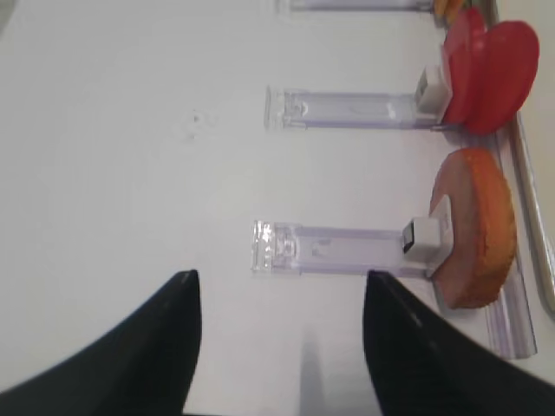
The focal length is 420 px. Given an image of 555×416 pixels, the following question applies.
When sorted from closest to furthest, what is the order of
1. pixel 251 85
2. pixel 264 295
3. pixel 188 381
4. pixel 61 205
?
1. pixel 188 381
2. pixel 264 295
3. pixel 61 205
4. pixel 251 85

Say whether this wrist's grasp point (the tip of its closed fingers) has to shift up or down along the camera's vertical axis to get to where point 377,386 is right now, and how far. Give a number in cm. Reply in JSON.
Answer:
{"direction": "down", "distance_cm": 2.1}

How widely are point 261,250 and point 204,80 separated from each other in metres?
0.176

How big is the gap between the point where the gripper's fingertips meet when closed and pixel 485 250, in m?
0.146

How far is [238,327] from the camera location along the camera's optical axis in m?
0.299

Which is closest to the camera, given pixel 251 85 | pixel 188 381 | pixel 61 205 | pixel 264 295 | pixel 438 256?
pixel 188 381

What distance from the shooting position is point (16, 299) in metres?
0.316

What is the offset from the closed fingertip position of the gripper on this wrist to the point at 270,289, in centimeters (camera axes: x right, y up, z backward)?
(-0.6, -4.5, -18.8)

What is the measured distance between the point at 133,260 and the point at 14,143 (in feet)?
0.538

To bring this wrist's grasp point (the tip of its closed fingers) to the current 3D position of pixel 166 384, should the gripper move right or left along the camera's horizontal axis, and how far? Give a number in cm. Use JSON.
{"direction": "left", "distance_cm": 2.5}

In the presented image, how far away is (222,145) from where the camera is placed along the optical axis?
365 mm

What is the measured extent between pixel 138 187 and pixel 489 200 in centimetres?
25.9

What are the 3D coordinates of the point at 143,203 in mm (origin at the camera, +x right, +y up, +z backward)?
(-109, -12, -344)

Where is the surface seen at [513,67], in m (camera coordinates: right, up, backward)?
(0.161, 0.083, -0.293)

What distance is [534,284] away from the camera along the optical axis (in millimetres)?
301

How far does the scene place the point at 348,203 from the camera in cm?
33.5

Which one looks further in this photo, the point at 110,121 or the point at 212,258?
the point at 110,121

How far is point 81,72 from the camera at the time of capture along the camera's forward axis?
41.0 centimetres

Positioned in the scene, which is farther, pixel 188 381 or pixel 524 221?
pixel 524 221

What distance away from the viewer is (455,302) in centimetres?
25.4

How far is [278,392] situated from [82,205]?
0.209m

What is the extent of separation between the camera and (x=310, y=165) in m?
0.352

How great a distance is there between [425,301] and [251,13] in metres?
0.317

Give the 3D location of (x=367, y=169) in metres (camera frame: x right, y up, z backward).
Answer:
(0.073, 0.016, -0.348)

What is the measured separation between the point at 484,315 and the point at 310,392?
5.11 inches

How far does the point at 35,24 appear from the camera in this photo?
1.458 ft

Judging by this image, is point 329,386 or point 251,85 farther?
point 251,85
